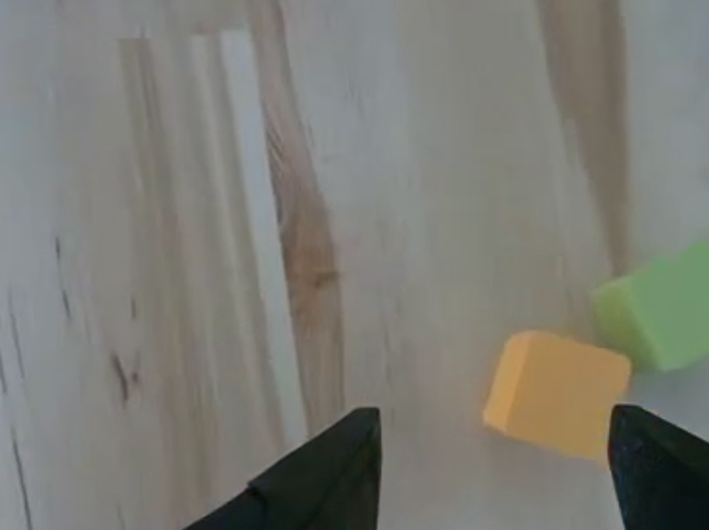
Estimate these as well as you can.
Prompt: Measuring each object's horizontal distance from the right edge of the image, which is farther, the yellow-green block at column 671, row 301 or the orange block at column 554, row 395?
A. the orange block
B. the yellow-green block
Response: A.

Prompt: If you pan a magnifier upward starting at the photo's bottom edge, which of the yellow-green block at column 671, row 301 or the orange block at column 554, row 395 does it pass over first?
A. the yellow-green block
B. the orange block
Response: B.

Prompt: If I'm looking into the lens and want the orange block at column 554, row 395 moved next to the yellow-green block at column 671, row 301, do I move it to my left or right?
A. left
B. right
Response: A.

